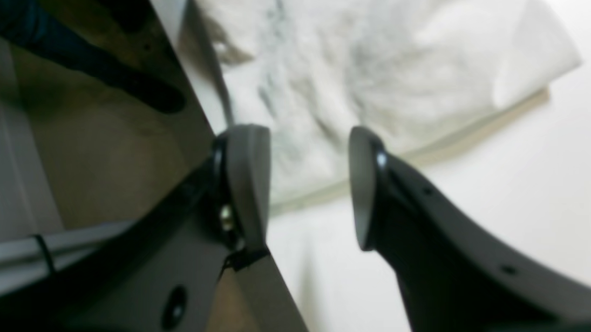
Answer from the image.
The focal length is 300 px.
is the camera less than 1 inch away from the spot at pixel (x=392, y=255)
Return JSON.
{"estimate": false}
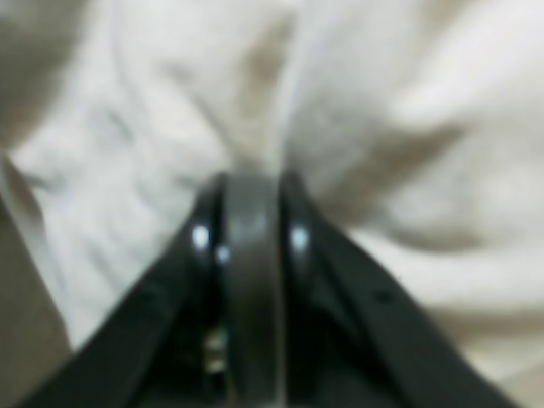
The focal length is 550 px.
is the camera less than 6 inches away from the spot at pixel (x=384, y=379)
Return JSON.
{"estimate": true}
